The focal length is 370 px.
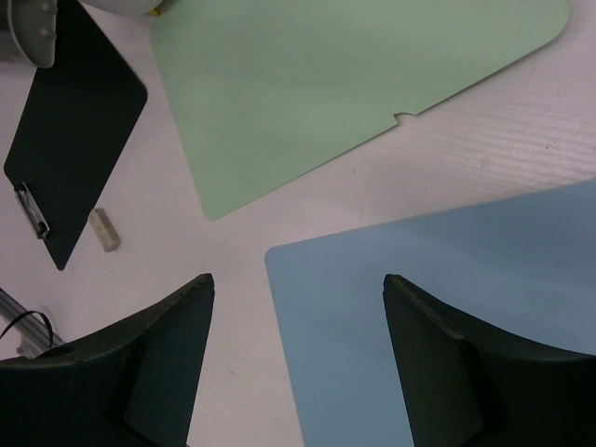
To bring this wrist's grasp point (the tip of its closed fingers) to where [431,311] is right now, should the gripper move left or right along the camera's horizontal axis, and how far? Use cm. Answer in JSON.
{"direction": "right", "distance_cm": 3.7}

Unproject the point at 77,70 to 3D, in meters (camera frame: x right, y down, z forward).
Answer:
(-0.280, -0.194, 0.451)

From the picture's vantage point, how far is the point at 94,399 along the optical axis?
0.209ft

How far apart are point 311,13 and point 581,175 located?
0.215 metres

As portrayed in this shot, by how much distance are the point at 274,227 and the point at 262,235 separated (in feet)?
0.051

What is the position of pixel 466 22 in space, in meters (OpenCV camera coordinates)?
(0.101, -0.126, 0.224)

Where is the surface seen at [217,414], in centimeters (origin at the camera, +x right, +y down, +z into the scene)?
(-8.7, 19.3, 37.3)

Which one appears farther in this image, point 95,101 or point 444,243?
point 95,101

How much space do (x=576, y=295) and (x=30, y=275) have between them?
0.689m

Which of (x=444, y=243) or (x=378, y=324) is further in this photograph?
(x=378, y=324)

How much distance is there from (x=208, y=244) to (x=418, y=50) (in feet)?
0.808

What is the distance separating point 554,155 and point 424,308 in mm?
164

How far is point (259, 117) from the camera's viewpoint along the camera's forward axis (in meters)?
0.313

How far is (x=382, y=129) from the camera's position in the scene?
0.845 feet

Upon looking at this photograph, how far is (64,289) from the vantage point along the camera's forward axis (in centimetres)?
51.7

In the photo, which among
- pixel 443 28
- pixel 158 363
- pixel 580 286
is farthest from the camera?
pixel 443 28

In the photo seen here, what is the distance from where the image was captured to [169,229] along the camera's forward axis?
0.387 m

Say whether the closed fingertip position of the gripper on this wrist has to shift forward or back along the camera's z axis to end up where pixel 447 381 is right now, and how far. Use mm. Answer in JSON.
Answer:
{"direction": "back", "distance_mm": 63}

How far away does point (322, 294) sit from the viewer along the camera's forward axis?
0.295 m

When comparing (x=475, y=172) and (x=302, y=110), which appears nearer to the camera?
(x=475, y=172)

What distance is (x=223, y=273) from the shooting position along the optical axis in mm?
351

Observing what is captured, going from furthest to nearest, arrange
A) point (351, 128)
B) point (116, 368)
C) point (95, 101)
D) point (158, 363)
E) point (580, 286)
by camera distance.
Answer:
point (95, 101), point (351, 128), point (580, 286), point (158, 363), point (116, 368)

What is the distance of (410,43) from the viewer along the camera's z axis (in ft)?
0.795

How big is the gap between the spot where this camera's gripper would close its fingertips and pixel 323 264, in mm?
145

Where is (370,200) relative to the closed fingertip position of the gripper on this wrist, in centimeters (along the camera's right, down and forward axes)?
(5.1, -4.2, 11.9)

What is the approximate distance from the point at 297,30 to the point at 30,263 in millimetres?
548

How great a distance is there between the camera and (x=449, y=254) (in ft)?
0.794
